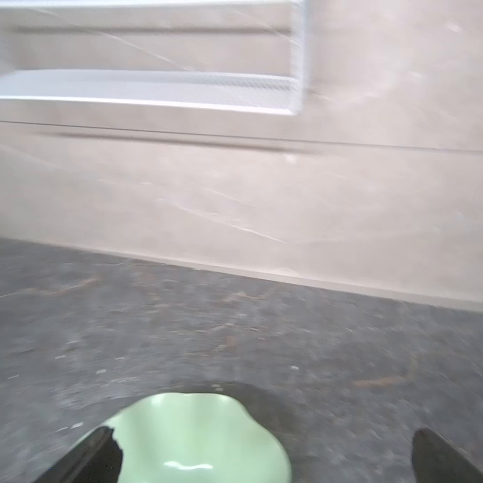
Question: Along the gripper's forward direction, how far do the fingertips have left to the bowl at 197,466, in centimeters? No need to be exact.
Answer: 13 centimeters

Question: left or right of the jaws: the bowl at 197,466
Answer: left

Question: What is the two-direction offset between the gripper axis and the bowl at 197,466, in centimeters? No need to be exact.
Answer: 8 centimeters left and 23 centimeters down

